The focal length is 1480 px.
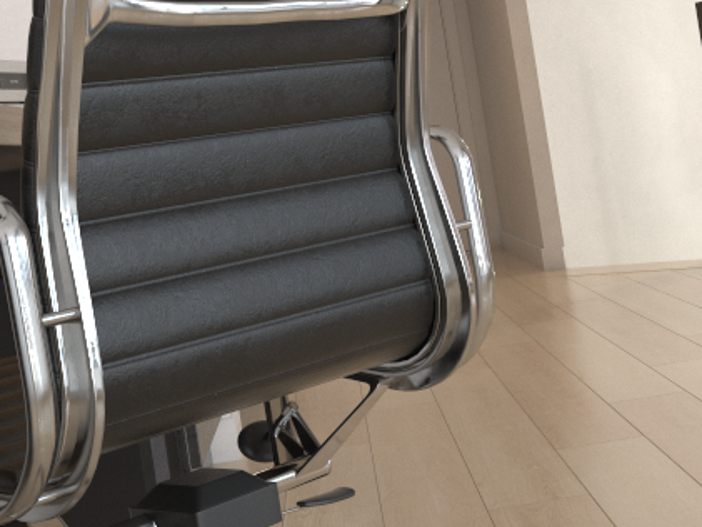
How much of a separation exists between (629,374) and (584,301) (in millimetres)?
1553

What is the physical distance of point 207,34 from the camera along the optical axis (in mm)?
1302

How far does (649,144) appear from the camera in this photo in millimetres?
6915

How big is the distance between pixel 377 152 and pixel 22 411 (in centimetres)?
43

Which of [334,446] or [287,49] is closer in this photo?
[287,49]

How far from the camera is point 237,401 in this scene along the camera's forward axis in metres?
1.37

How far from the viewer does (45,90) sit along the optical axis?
1.18 metres

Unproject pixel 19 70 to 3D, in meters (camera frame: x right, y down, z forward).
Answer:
(-0.65, -0.38, 2.90)

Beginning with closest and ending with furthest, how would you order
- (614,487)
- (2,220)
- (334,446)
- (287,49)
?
(2,220) < (287,49) < (334,446) < (614,487)

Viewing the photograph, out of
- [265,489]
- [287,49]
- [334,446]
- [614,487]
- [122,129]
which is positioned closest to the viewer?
[122,129]

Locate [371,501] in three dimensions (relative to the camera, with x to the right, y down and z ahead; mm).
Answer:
(38, 438, 2806)

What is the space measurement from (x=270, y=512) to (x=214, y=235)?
0.31 meters

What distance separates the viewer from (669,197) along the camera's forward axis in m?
7.01

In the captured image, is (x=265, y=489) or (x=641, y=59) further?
(x=641, y=59)

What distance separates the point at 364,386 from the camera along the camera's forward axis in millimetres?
4134

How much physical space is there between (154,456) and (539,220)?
162 inches

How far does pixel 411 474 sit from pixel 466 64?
518cm

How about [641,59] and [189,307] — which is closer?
[189,307]

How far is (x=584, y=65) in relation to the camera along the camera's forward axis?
6581 mm

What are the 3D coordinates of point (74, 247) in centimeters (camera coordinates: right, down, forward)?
(-22, -1, 119)

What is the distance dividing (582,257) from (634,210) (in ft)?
1.56

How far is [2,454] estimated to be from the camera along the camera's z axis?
1310 mm

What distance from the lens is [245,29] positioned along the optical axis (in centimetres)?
133
